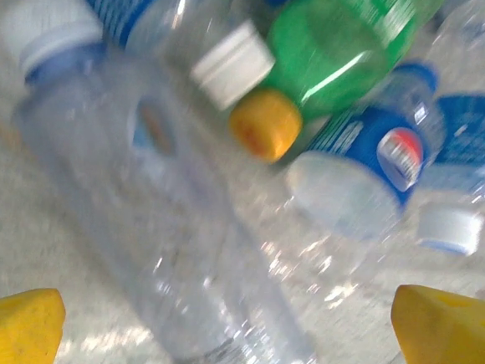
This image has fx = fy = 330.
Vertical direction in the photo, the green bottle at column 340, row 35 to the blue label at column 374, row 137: down.
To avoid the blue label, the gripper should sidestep left.
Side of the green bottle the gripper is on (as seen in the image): left
